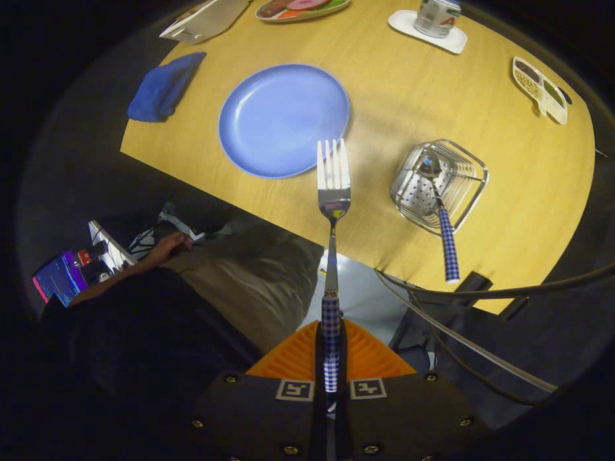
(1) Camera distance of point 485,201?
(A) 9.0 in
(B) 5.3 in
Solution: A
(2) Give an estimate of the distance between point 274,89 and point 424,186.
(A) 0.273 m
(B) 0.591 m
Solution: A
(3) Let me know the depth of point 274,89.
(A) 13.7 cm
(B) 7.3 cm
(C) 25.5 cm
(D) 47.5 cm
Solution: C
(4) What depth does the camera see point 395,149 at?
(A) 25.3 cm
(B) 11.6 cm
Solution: A
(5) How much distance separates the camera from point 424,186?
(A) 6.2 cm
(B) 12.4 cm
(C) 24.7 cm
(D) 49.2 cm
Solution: C
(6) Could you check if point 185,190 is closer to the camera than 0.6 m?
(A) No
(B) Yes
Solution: A
